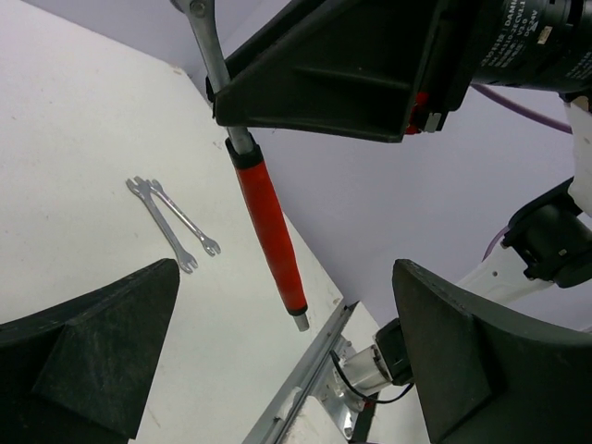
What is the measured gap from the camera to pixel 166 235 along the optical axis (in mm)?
470

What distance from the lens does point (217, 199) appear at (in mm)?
633

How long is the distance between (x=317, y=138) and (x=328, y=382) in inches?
21.49

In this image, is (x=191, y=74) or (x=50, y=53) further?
(x=191, y=74)

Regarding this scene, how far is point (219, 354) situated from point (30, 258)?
22.0cm

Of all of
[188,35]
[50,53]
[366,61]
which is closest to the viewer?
[366,61]

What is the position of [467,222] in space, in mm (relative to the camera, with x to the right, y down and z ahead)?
(363, -9, 773)

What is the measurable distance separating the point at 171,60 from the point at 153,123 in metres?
0.345

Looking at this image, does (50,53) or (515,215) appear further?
(50,53)

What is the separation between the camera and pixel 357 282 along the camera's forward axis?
871 mm

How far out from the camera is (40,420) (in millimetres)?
72

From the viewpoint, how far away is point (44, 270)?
0.315 metres

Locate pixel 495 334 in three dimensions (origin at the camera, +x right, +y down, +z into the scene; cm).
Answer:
(4.1, 2.2, 7.4)

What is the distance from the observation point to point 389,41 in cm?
13.0

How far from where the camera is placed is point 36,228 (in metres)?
0.331

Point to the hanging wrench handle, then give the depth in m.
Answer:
(270, 235), 0.177 m

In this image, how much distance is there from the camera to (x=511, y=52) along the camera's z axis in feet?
0.459

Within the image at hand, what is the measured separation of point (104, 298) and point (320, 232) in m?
0.794
